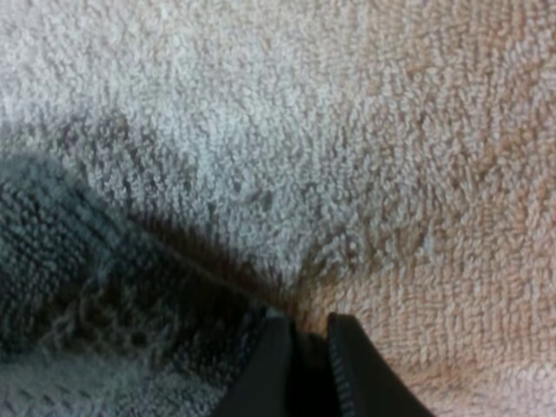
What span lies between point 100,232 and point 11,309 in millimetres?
26

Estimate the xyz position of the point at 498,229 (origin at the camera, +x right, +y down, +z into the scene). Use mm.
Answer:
(52, 3, 131)

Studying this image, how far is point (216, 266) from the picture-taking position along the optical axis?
134mm

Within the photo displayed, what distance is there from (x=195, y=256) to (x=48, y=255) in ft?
0.111

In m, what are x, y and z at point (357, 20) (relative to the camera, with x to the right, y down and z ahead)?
(0.016, -0.044, 0.120)

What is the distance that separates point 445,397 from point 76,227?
4.07 inches

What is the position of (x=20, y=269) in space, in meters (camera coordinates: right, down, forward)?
(-0.061, 0.012, 0.123)

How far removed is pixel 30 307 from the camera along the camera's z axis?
123 millimetres

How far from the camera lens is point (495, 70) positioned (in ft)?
0.402

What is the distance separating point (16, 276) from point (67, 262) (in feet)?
0.039

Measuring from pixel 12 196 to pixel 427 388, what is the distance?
114 millimetres

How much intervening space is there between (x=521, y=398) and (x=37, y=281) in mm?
125

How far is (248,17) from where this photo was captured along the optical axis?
0.396ft

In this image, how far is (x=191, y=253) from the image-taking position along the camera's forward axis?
0.133 metres

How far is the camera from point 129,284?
0.125m

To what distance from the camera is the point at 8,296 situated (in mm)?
123

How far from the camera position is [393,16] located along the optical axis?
0.120 metres

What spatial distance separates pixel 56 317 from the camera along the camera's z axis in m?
0.123
